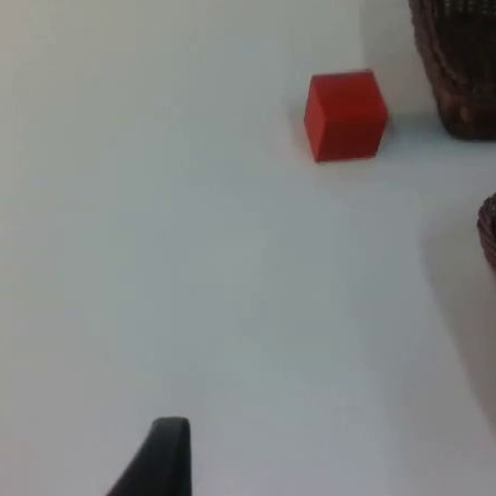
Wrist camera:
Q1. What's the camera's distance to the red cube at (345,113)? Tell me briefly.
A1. 19.8 inches, roughly.

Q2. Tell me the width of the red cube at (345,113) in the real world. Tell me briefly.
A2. Maybe 2.6 inches.

